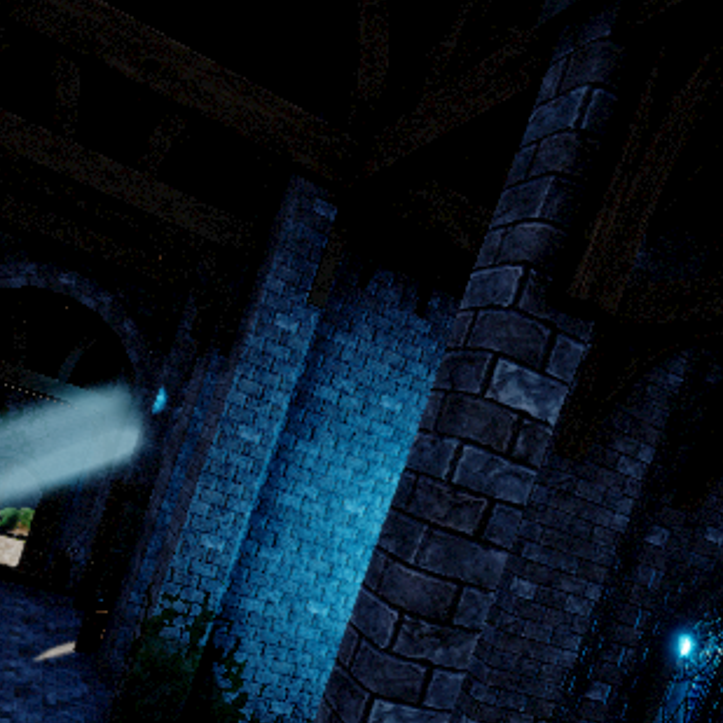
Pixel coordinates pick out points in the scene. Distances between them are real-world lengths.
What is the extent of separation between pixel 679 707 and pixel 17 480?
46234 millimetres

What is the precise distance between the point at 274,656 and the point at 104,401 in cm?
1006

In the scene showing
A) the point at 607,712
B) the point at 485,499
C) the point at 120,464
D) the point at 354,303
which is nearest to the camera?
the point at 485,499

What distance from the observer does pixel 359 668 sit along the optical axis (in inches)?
131

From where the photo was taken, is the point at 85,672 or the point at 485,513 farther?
the point at 85,672

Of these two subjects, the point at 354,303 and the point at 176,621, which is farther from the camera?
the point at 354,303

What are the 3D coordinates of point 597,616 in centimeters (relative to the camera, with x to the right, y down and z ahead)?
(274, 297, 838)

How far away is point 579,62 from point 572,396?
4722 millimetres

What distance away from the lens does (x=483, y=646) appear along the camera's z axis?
7.51 metres

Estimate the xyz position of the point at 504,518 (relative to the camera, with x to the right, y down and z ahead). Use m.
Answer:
(0.66, 0.74, 3.41)

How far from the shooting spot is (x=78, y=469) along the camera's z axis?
84.8 feet

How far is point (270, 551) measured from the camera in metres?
9.98

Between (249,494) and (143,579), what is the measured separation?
274 centimetres

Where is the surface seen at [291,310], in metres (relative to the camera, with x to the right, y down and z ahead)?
(-0.91, -0.58, 9.80)

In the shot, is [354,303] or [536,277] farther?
[354,303]

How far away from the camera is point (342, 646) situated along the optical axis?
3536 mm

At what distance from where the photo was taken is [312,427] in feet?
33.5

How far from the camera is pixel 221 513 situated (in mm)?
9428

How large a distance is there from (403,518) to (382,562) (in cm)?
24

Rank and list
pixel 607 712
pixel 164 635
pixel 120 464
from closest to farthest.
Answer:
pixel 607 712 → pixel 164 635 → pixel 120 464

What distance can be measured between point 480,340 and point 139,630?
305 inches

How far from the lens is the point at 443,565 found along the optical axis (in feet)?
10.8

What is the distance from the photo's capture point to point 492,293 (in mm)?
3553
